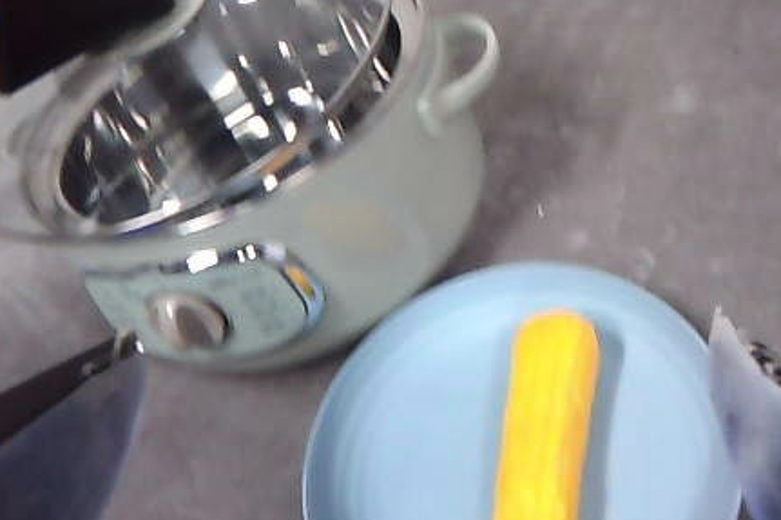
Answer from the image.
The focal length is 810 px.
Prompt: Which way and how far, horizontally and vertically, to line the fingers up with the plate seen at [383, 488]?
A. left by 2.3 cm and up by 20.1 cm
B. right by 2.3 cm and down by 20.1 cm
C. left by 2.3 cm and down by 20.1 cm
D. right by 2.3 cm and up by 20.1 cm
Response: C

Prompt: What is the lateral distance, with direction, from the gripper tips to the corn seen at [548, 452]?
A. right by 4.9 cm
B. left by 4.9 cm
Response: A

Prompt: The plate seen at [383, 488]: how far in front of the fingers, along the direction the hand points?
A. 38.1 cm
B. 20.1 cm
C. 10.6 cm
D. 72.2 cm
Response: B

Prompt: How far is the corn seen at [548, 452] from where the picture was taken?
A. 72.7 cm
B. 34.4 cm
Response: B

Prompt: Seen from my wrist camera, is the corn seen at [548, 452] above or below my line, and how far?
A. down by 15.2 cm
B. up by 15.2 cm
Response: A

